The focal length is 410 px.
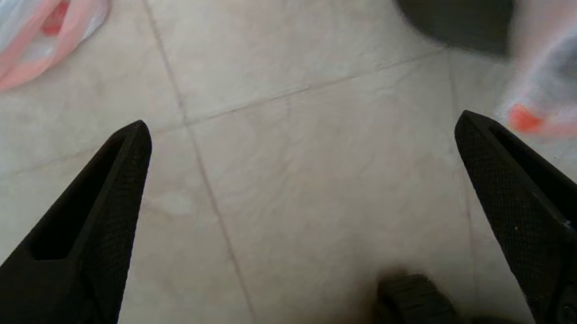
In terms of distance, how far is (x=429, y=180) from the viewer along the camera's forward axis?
54.5cm

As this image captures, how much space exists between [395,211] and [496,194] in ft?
1.42

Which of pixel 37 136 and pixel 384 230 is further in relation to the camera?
pixel 384 230

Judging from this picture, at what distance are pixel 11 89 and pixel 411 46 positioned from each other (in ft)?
1.44

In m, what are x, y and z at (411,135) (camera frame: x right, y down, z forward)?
(0.150, -0.034, 0.518)

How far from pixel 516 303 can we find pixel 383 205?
0.28 metres

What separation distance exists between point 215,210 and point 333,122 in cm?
17.5

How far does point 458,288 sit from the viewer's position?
604 millimetres

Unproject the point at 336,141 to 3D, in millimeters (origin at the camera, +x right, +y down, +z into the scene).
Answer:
(56, -25, 499)

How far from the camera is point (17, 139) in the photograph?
1.400 feet

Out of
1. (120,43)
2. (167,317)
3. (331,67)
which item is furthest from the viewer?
(167,317)

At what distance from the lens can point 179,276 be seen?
51.4 cm

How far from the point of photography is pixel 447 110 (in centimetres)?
51.9

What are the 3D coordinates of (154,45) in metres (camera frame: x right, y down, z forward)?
(-0.143, -0.124, 0.428)

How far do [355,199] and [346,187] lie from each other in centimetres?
2.1

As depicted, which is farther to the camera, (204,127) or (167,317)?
(167,317)

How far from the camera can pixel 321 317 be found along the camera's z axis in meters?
0.57

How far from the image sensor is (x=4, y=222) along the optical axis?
17.65 inches

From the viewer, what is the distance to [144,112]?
447mm

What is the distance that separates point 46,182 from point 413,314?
16.98 inches

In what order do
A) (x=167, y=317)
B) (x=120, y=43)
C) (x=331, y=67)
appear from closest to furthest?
(x=120, y=43) → (x=331, y=67) → (x=167, y=317)

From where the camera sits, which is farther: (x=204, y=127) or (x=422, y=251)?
(x=422, y=251)

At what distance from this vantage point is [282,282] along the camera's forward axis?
0.54 meters
